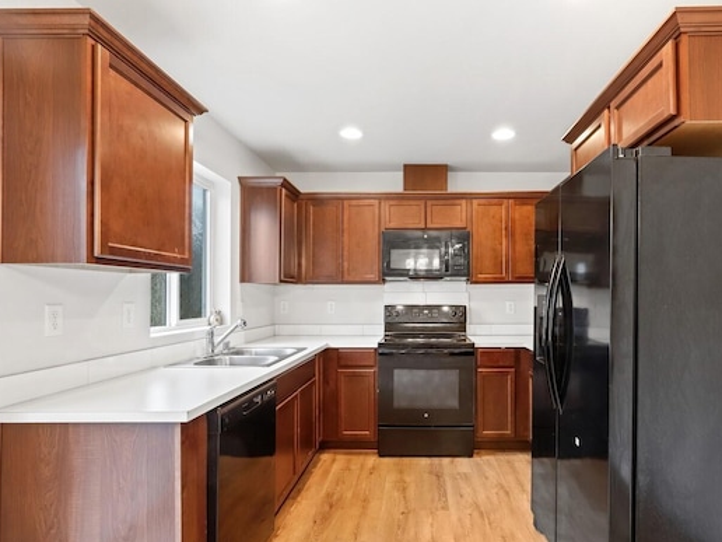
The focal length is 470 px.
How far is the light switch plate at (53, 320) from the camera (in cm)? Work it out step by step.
Edge pixels: (53, 304), (53, 335)
Actual size ≈ 11.6 cm
Size in the image = 335 − 304 = 31 px
Depth = focal length × actual size ÷ size in the image = 470 × 11.6 ÷ 31 = 175.9 cm
